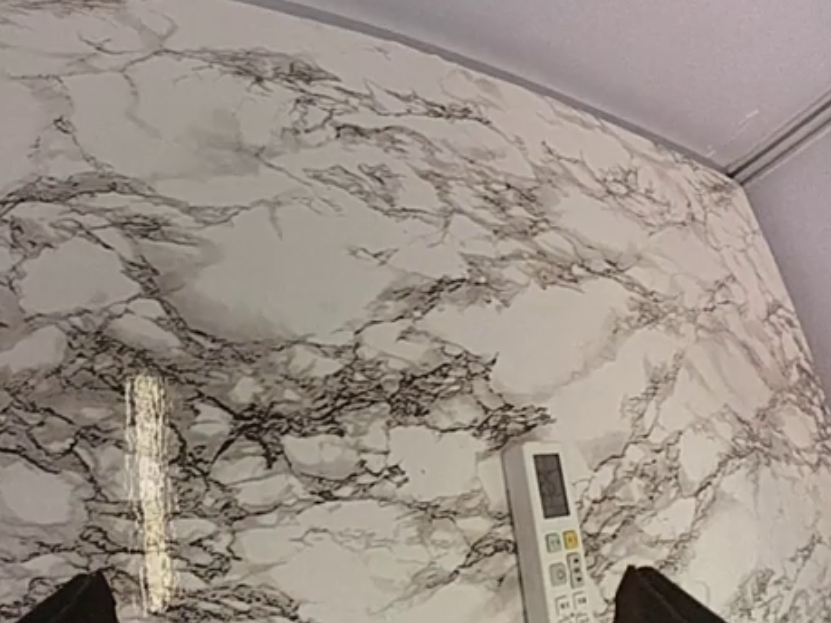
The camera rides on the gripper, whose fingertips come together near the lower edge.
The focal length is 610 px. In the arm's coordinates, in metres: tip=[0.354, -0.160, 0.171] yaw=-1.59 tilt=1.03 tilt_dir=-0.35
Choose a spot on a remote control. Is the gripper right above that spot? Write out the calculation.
Remote control: pixel (551, 547)
Going straight down, the gripper lands at: (173, 608)
Offset right in the image ≈ 0.195 m
Offset up in the image ≈ 0.032 m
Image right, in the arm's axes = (cos(yaw), sin(yaw)) = (cos(-1.59), sin(-1.59)) = (-0.019, -1.000)
Image up, in the arm's axes = (-sin(yaw), cos(yaw)) = (1.000, -0.019)
Move = offset right * image right + offset up * image up = 0.195 * (-0.019, -1.000) + 0.032 * (1.000, -0.019) = (0.028, -0.196) m
Target = tip + move = (0.354, -0.160) + (0.028, -0.196) = (0.382, -0.356) m
Length of the move = sqrt(0.028^2 + (-0.196)^2) = 0.198 m
Lined up (within 0.02 m)? 0.198 >= 0.02, so no
